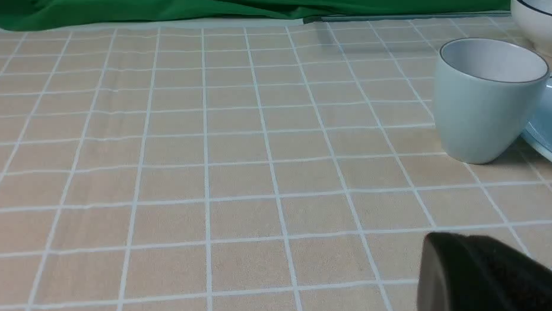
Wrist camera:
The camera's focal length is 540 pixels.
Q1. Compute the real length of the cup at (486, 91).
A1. End to end, the cup at (486, 91) spans about 9.3 cm.

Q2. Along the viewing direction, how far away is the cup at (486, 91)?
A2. The camera depth at the cup at (486, 91) is 34.6 cm.

